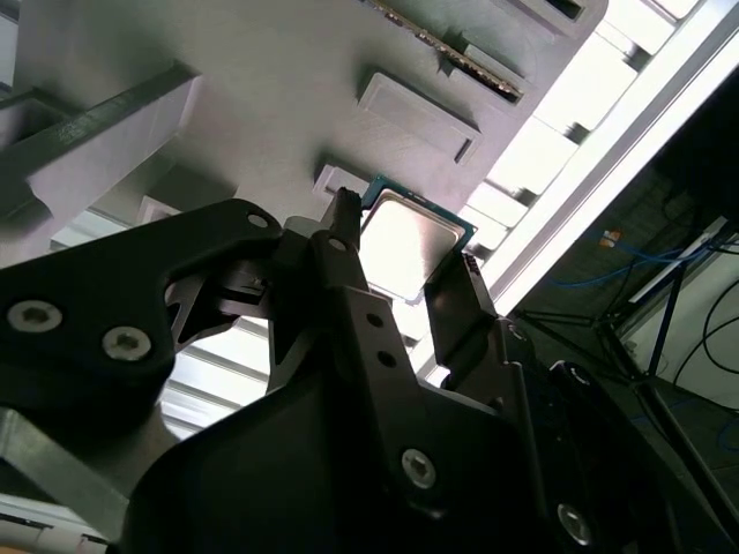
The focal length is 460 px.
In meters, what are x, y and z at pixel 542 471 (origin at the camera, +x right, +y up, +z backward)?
(0.029, -0.033, -0.075)

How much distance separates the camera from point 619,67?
0.690 feet

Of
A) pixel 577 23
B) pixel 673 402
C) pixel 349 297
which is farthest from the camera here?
pixel 673 402

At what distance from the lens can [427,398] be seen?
8.5 centimetres

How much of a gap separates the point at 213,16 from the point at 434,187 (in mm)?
127

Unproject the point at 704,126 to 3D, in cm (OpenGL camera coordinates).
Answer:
(76.4, 33.7, -102.5)

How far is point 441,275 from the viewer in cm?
15.8

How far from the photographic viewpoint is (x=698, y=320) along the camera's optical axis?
121.4 cm

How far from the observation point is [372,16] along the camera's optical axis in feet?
0.633

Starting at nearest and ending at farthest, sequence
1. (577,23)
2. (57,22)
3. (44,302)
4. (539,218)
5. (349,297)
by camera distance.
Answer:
1. (44,302)
2. (349,297)
3. (577,23)
4. (57,22)
5. (539,218)

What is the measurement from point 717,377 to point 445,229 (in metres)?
1.601

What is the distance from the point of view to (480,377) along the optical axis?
10.9 cm

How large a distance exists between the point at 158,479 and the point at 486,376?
7.4 cm

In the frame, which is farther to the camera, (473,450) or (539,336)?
(539,336)

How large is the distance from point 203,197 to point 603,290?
1.326 metres

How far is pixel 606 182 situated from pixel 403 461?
0.743 ft

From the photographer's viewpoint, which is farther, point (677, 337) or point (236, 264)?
point (677, 337)

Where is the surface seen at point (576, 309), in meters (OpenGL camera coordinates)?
(0.618, -0.105, -1.349)

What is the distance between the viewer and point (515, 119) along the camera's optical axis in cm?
21.7

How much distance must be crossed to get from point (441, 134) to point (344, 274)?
13.4 centimetres

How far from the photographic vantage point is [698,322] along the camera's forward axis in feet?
3.999

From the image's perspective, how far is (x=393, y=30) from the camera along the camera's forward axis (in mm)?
196

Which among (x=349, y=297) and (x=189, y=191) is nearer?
(x=349, y=297)
